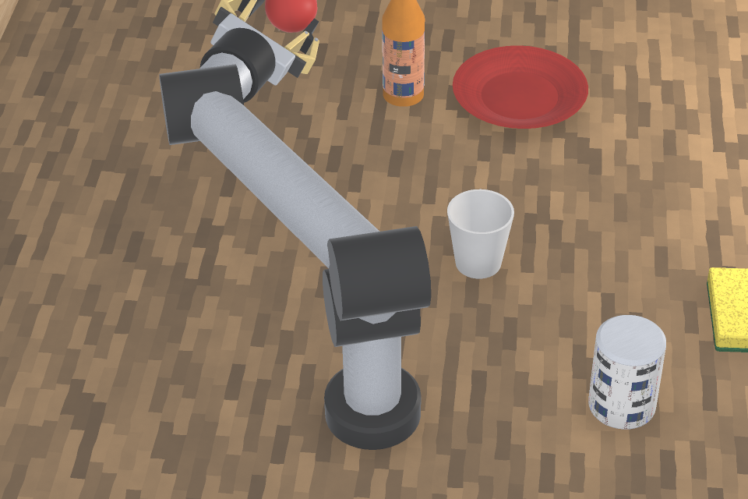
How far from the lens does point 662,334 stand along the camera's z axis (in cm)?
171.9

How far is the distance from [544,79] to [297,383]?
63.4 centimetres

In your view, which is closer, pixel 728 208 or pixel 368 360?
pixel 368 360

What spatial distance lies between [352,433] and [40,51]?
851 mm

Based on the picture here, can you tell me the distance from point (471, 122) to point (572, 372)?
1.507ft

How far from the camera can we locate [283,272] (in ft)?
6.404

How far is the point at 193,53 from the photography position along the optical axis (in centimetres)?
227.5

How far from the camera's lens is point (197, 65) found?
2.254 m

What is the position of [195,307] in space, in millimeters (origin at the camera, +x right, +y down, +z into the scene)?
(-210, 68, 1911)

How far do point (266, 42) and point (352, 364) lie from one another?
433 mm

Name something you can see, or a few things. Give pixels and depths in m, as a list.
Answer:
- cup (479, 231): 1.962 m

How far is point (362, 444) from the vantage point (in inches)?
68.56

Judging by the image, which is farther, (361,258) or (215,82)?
(215,82)

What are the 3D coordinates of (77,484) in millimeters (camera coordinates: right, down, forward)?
(-314, 249, 1721)

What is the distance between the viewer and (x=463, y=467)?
1.732 meters

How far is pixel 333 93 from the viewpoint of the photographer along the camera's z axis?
7.232 feet

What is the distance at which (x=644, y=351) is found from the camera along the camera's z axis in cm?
170.1

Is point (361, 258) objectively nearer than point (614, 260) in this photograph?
Yes
